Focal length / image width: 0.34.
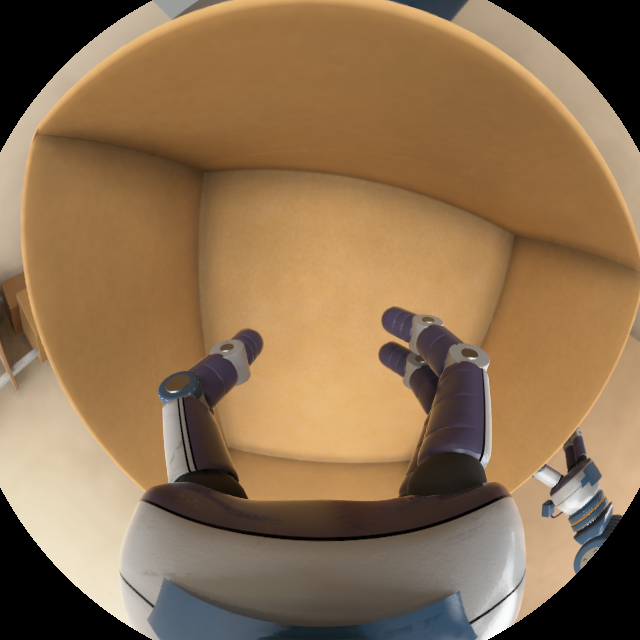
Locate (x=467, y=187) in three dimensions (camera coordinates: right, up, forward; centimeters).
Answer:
(12.3, 11.0, 12.8)

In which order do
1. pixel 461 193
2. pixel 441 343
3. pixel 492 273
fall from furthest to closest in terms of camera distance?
pixel 492 273 → pixel 461 193 → pixel 441 343

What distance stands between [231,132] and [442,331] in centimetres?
16.9

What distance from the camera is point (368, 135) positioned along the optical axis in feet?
0.306

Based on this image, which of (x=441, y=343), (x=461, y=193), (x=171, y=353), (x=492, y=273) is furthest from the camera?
(x=492, y=273)

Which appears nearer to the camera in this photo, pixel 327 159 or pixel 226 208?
pixel 327 159

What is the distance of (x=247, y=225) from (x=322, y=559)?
26.3 centimetres

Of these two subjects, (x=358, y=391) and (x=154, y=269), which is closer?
(x=154, y=269)

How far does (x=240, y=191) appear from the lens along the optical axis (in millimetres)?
206

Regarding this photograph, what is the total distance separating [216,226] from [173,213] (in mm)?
63

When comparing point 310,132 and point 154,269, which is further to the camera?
point 154,269

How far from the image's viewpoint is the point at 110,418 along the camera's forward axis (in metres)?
0.102

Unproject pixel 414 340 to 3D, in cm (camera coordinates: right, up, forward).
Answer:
(4.7, -1.0, 10.0)

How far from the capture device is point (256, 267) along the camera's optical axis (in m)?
0.243

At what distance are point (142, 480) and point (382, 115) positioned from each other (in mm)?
334

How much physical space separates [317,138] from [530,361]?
0.321m

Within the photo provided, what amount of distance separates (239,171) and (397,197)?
182 millimetres

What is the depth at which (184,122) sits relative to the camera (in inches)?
2.75

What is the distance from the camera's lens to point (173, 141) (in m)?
0.092

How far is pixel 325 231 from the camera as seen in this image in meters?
0.226

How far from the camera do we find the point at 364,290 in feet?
0.831

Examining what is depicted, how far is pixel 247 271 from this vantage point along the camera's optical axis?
0.245m

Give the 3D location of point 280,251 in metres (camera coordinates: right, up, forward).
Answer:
(-0.045, 0.078, 0.236)
